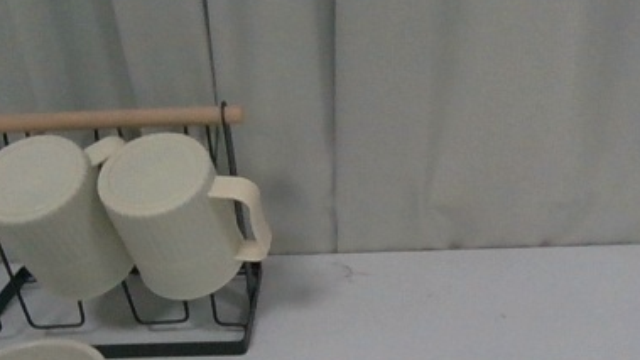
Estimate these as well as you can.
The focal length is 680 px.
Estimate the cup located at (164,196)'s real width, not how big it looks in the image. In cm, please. 9.1 cm or so.
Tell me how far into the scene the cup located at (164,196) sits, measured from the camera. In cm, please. Looks like 42.8 cm.
